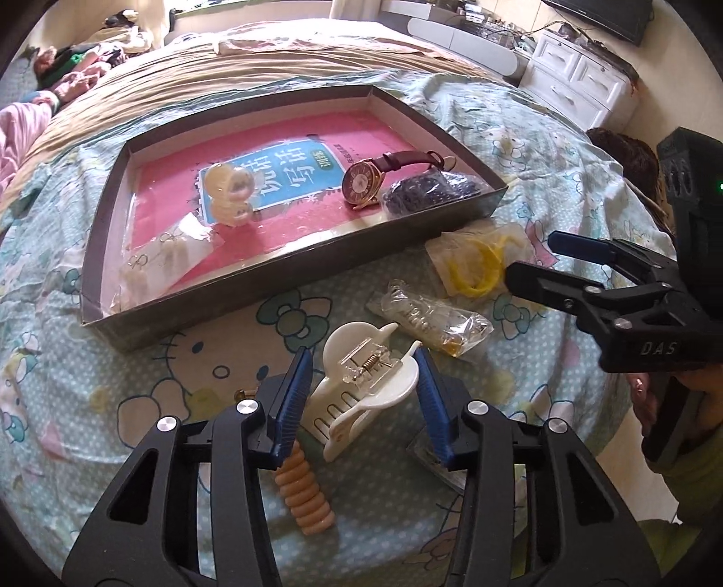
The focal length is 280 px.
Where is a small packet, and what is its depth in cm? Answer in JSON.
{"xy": [448, 328], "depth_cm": 14.0}
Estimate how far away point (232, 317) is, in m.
0.146
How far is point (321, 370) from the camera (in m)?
0.136
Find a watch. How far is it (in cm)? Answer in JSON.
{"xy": [362, 180], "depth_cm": 18.7}
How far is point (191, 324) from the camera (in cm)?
13.7
